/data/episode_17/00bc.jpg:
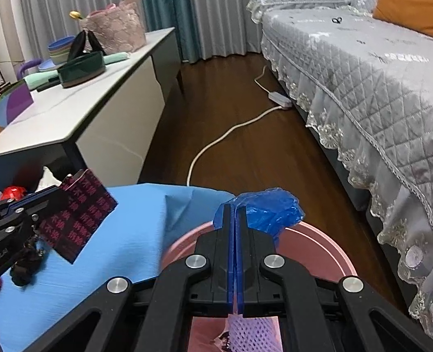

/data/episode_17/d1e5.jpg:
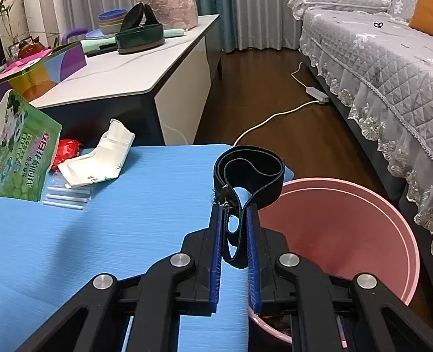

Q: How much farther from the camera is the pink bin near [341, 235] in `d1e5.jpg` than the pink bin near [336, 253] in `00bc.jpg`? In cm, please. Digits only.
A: 11.0
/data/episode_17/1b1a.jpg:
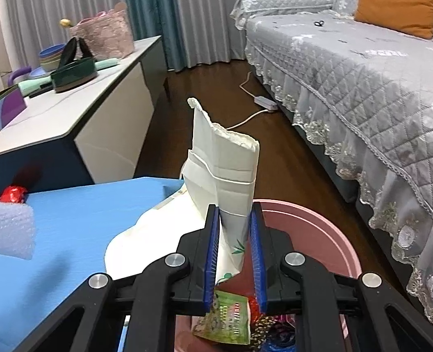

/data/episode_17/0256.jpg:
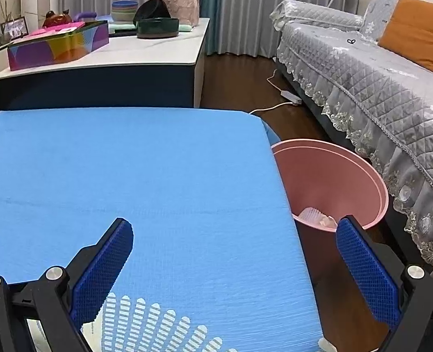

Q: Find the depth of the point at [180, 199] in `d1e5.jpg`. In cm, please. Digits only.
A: 31.7
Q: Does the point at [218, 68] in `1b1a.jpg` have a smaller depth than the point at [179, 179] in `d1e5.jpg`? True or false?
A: false
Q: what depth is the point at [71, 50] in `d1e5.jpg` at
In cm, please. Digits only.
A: 50.9
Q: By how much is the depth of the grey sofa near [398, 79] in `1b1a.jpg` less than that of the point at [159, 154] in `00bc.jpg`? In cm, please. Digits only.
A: 67.7
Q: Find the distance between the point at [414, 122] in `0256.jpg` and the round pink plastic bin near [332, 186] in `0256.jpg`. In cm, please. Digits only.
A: 26.2
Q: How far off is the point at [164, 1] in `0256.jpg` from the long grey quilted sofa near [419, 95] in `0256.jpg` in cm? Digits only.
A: 94.6
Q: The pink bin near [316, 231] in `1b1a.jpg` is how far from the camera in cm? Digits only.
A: 32.0
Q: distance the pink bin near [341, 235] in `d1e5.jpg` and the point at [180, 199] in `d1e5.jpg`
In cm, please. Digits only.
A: 27.5
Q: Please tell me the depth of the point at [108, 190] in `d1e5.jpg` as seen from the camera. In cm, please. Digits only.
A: 34.1
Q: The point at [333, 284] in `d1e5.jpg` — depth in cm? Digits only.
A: 7.0
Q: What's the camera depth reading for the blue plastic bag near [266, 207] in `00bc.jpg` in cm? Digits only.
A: 14.5
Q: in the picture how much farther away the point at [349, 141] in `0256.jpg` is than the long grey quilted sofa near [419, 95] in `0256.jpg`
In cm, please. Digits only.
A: 35.2
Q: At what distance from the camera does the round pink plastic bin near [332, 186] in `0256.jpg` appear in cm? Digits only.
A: 52.4
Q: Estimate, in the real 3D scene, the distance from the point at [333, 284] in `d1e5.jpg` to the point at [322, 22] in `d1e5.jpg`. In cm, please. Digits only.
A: 123.3
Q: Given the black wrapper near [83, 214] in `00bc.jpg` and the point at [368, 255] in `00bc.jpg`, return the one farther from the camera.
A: point at [368, 255] in `00bc.jpg`
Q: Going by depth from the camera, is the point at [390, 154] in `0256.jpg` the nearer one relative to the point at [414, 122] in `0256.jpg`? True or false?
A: false
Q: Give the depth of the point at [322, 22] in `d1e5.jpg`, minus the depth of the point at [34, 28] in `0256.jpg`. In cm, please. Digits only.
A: -43.8
